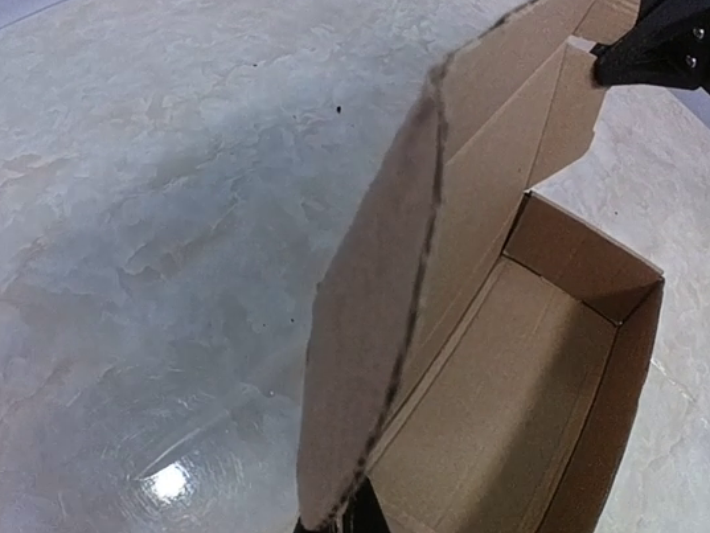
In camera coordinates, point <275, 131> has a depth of 29.5 cm.
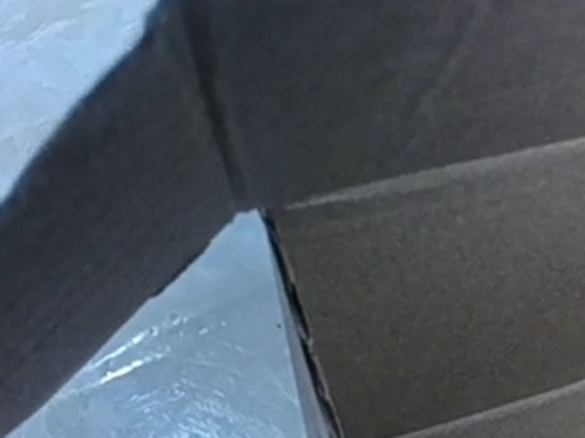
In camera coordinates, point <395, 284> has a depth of 10.5 cm.
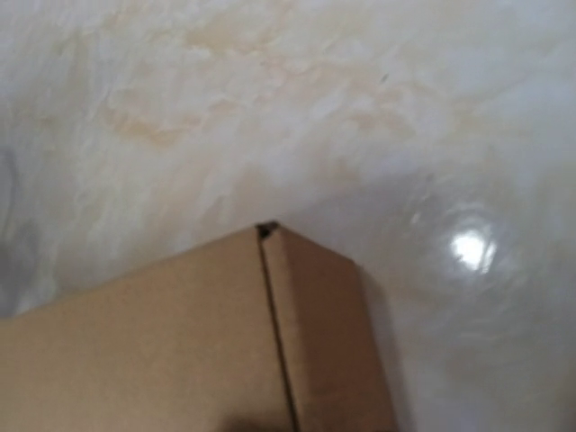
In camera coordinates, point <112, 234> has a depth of 20.6 cm.
